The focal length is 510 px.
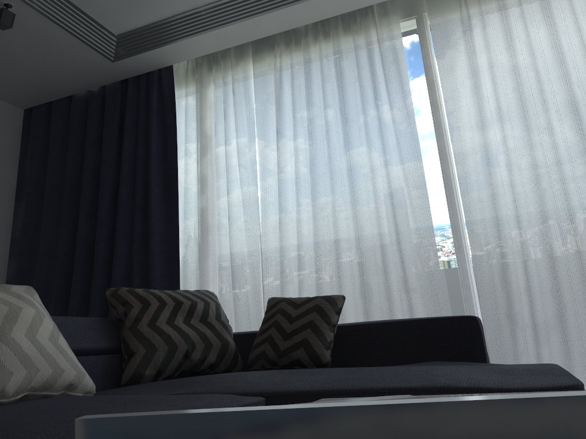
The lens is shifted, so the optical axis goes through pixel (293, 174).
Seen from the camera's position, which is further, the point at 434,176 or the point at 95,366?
the point at 434,176

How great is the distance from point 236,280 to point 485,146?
5.71 ft

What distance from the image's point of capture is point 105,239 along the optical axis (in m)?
3.72

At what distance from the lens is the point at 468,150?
2950mm

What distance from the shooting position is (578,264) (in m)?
2.56

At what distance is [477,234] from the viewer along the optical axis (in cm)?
279

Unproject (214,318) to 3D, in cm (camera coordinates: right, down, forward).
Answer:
(-38, 69, 241)

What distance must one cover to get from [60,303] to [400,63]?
9.76 ft

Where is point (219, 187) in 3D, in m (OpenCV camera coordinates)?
(-0.52, 0.09, 3.57)

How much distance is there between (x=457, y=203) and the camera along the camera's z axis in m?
3.00

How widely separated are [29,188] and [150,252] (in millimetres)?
1391

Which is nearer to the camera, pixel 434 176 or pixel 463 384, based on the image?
pixel 463 384

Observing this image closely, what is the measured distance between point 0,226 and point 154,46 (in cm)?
194

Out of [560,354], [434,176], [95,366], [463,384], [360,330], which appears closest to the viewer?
[463,384]

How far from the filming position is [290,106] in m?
3.58

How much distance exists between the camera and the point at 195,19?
3.40 meters

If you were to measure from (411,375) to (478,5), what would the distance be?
246 centimetres

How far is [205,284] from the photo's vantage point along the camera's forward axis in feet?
11.1

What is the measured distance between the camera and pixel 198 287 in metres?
3.46

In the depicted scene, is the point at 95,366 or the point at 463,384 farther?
the point at 95,366

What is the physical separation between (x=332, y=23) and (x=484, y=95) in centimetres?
120

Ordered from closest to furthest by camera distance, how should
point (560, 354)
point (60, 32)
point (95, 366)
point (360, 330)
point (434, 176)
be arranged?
point (95, 366) → point (360, 330) → point (560, 354) → point (434, 176) → point (60, 32)

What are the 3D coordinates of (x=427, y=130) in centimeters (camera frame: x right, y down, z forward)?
(86, -28, 322)
